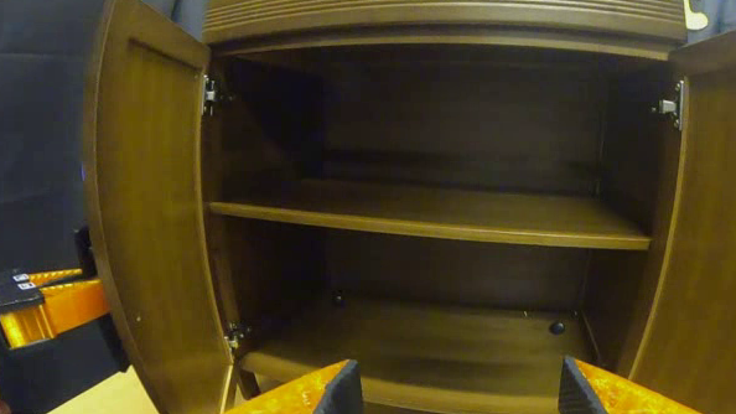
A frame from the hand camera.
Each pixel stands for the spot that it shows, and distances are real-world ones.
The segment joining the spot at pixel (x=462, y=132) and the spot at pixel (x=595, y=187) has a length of 0.27m.
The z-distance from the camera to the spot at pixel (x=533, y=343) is 0.61m.
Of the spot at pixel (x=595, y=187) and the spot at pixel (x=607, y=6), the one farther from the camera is the spot at pixel (x=595, y=187).
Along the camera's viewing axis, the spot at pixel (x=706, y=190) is 0.23m out.
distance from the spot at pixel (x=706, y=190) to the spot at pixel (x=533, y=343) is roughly 0.47m
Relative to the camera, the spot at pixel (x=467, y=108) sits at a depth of 0.68m.
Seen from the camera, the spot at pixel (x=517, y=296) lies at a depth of 0.73m.
